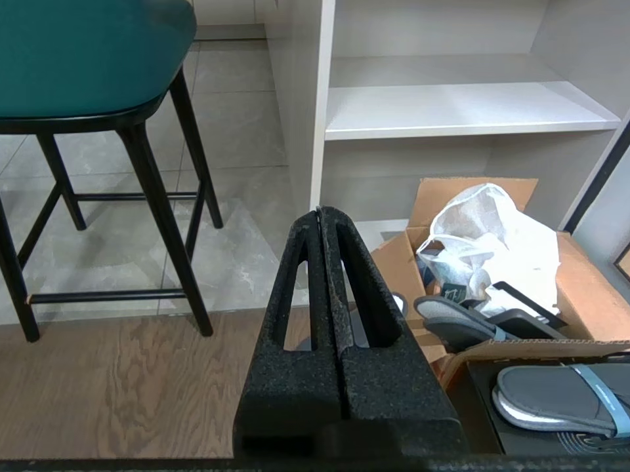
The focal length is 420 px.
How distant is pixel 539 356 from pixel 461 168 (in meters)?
0.704

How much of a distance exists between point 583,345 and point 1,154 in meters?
1.794

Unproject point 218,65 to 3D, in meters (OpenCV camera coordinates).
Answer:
(-0.489, -0.862, 2.128)

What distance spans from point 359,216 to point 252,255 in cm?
30.7

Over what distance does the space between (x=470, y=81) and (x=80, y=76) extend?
74.7cm

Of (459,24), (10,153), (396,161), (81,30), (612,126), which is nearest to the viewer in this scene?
(81,30)

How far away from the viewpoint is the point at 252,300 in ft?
3.448

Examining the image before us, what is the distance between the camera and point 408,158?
1.223 meters

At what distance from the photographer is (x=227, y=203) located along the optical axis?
52.19 inches

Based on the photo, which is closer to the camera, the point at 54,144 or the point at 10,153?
the point at 54,144

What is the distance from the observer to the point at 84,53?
51.8cm

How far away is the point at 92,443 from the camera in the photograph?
2.557 ft

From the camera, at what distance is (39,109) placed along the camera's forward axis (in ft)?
1.834

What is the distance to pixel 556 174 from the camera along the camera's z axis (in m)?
0.983

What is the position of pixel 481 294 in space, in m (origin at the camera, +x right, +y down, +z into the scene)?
(0.310, 0.111, 0.815)

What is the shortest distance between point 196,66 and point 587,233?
6.077ft

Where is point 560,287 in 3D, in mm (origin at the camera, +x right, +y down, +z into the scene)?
(457, 97, 822)

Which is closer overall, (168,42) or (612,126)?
(168,42)

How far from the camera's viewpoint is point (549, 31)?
38.77 inches

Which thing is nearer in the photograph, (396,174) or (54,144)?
(54,144)

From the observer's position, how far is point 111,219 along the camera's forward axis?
1.246 metres

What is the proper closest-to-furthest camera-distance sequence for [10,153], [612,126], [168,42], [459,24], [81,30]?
[81,30] < [168,42] < [612,126] < [459,24] < [10,153]

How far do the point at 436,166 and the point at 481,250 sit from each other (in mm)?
472
